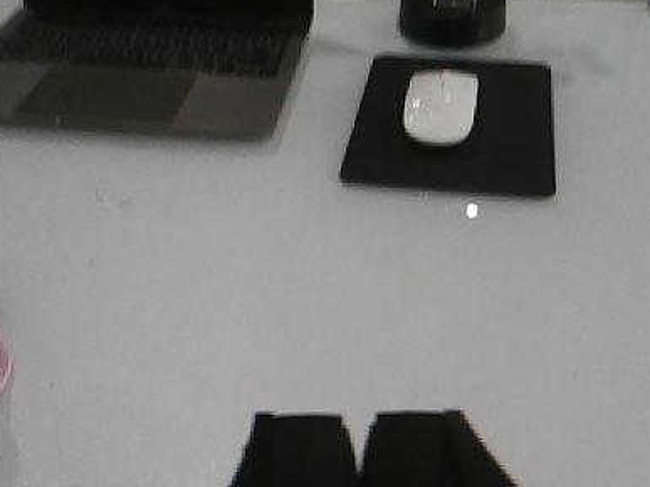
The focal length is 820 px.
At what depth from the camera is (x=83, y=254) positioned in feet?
1.90

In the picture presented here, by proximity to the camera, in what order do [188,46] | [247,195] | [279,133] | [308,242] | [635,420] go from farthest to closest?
[188,46] > [279,133] > [247,195] > [308,242] > [635,420]

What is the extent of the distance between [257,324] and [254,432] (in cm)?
41.1

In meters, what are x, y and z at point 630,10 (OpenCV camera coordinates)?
(0.315, -0.240, 0.853)

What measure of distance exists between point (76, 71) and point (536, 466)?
1.796 ft

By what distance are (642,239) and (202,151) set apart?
0.34 m

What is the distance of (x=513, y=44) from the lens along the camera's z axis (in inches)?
31.79

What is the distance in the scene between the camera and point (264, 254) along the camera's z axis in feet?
1.88

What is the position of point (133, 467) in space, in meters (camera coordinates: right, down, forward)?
(-0.100, 0.118, 0.437)

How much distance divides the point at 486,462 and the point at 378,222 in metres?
0.50

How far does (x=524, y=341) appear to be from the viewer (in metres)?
0.50

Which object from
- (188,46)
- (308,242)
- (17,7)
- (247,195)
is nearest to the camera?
(308,242)

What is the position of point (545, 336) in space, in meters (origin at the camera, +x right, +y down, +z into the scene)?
(0.134, 0.057, 0.502)

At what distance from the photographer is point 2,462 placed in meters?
0.44

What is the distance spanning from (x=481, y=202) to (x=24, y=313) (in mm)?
326

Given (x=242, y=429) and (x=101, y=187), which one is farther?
(x=101, y=187)

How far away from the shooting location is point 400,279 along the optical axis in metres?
0.55

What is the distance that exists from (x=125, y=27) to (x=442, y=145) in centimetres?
36.3

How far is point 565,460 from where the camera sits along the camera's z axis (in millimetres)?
431

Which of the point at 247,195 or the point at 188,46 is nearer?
the point at 247,195

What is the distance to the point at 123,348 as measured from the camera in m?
0.51

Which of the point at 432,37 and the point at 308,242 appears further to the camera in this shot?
the point at 432,37

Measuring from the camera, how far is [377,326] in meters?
0.51
